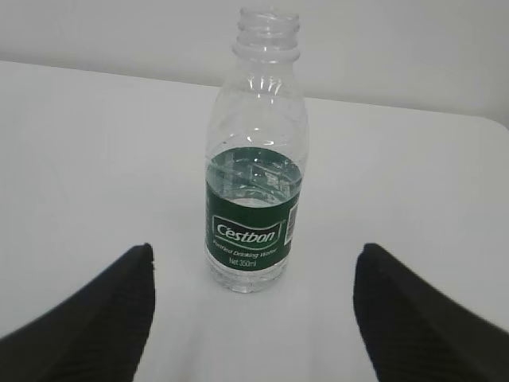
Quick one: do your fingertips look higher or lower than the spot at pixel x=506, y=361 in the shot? In the shot, the fingertips appear higher than the spot at pixel x=506, y=361.
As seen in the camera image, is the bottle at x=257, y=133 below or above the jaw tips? The bottle at x=257, y=133 appears above the jaw tips in the camera image.
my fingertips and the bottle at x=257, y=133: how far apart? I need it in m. 0.098 m from the fingertips.
